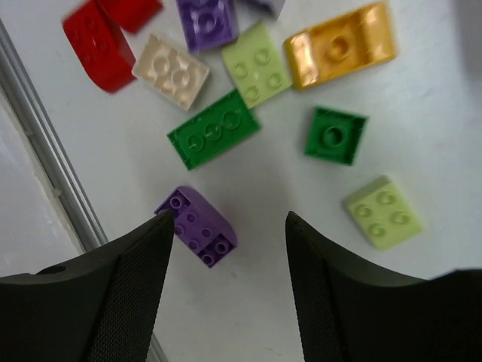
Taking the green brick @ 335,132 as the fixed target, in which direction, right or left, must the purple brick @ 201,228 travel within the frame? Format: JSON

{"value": "right"}

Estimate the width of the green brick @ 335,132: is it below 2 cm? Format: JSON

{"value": false}

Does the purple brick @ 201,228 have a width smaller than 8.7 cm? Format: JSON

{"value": true}

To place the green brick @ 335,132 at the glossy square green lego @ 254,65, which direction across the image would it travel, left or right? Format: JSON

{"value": "left"}

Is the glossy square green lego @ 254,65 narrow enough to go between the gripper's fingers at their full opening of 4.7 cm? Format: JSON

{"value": true}

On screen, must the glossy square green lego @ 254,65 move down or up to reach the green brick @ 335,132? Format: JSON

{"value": "down"}

